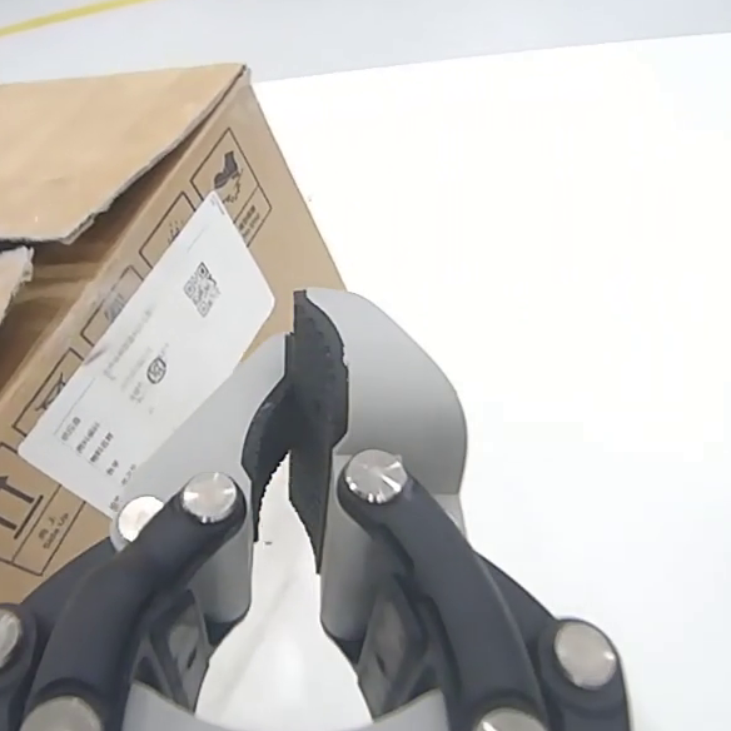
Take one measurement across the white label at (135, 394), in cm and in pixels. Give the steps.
True size ≈ 12.6 cm
Edge pixels: (68, 487), (246, 245)
Size in pixels = √((246 - 68)² + (487 - 245)²) = 300 px
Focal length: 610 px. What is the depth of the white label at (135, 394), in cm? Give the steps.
Depth = focal length · true size / size in pixels = 610 · 12.6 / 300 = 25.6 cm
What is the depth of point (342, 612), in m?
0.09
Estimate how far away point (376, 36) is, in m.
1.72
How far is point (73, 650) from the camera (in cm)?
6.4
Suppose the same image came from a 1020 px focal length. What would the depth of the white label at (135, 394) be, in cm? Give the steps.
Depth = focal length · true size / size in pixels = 1020 · 12.6 / 300 = 42.8 cm
